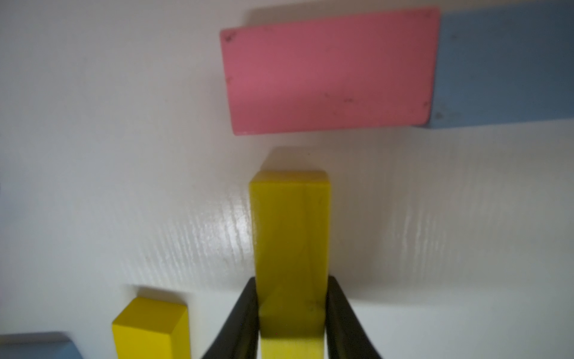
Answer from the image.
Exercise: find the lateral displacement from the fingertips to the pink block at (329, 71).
right 0.012 m

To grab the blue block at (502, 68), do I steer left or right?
right

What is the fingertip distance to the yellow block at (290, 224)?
0.042 m

